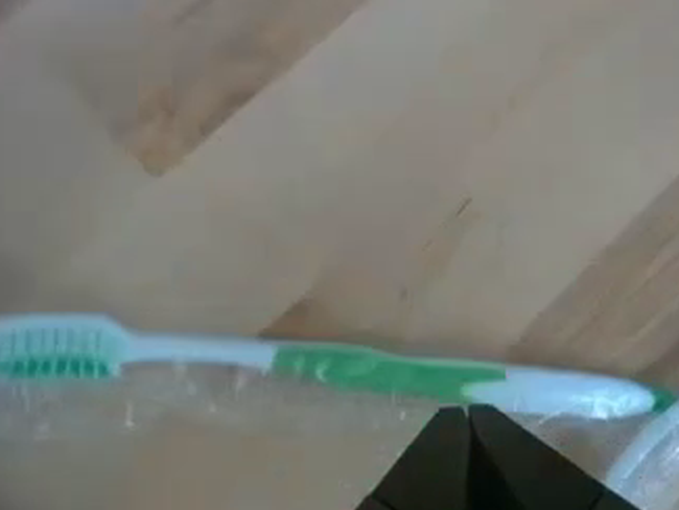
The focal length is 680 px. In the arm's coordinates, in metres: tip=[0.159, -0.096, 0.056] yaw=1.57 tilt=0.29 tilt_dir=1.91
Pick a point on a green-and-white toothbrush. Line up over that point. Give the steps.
Green-and-white toothbrush: pixel (301, 362)
Spot straight below the gripper: (377, 301)
Gap right in the image ≈ -0.020 m
Gap up in the image ≈ -0.015 m
Image right, in the arm's axes = (cos(yaw), sin(yaw)) = (cos(1.57), sin(1.57)) = (0.001, 1.000)
Image up, in the arm's axes = (-sin(yaw), cos(yaw)) = (-1.000, 0.001)
Move = gap right × image right + gap up × image up = -0.020 × (0.001, 1.000) + (-0.015) × (-1.000, 0.001) = (0.015, -0.020) m
Target = tip + move = (0.159, -0.096) + (0.015, -0.020) = (0.174, -0.116) m
Distance to move = √(0.015² + (-0.020)²) = 0.025 m
Already lined up (within 0.02 m)? 0.025 ≥ 0.02, so no
